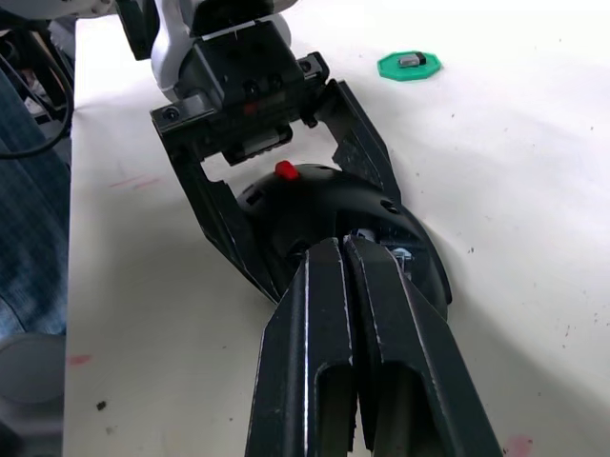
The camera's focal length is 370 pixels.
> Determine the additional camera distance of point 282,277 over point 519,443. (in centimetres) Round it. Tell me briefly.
3 cm behind.
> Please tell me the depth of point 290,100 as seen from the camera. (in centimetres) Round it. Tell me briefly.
Looks like 16 cm.
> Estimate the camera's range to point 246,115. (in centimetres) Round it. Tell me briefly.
Estimated at 15 cm.
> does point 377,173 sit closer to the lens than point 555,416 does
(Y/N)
N
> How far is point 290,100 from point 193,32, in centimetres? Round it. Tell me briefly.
Around 5 cm, point to point.
